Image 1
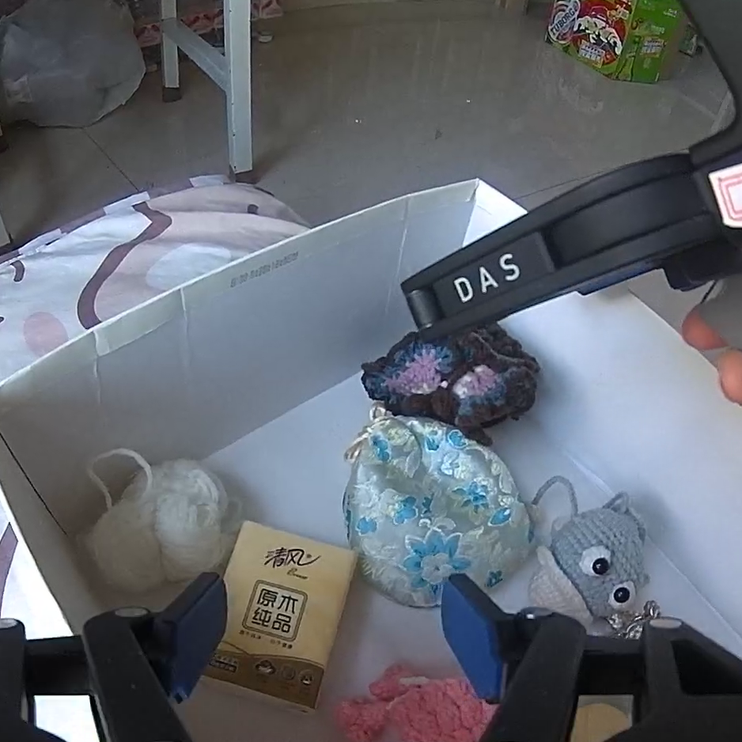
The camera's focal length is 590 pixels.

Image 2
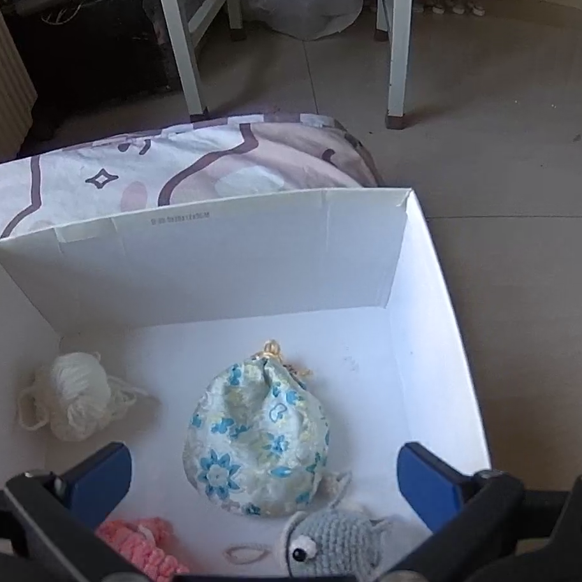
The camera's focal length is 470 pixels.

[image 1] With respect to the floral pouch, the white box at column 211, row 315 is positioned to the left in the frame.
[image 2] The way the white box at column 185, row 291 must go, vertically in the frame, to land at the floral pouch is down.
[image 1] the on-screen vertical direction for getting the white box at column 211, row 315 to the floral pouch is down
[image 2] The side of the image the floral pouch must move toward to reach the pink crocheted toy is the left.
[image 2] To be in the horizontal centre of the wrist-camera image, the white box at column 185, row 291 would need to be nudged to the right.
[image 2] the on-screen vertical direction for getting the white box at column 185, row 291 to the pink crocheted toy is down
